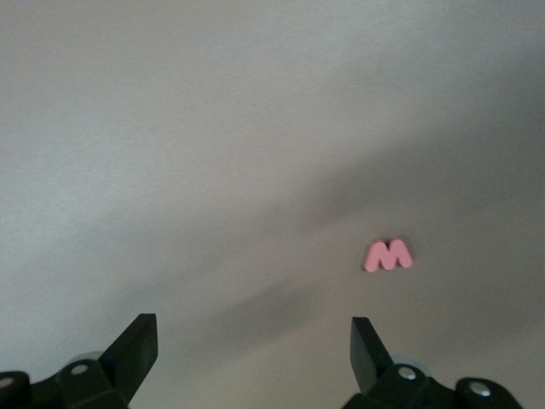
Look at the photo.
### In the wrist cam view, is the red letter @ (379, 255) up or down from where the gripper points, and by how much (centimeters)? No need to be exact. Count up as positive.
2

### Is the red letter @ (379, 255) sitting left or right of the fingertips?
right

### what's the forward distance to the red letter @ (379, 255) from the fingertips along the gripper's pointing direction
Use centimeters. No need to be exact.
9

